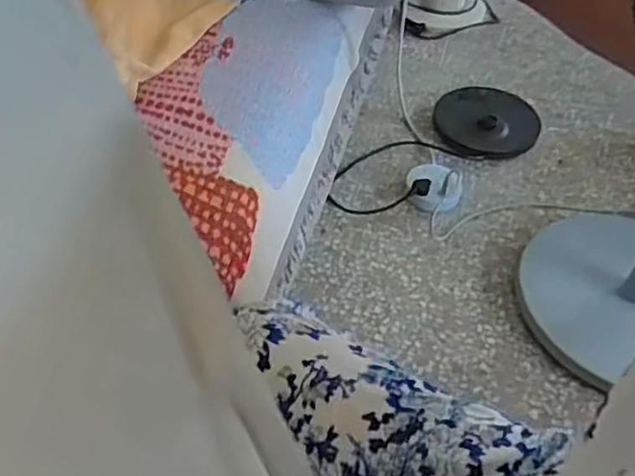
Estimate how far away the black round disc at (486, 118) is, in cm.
131.1
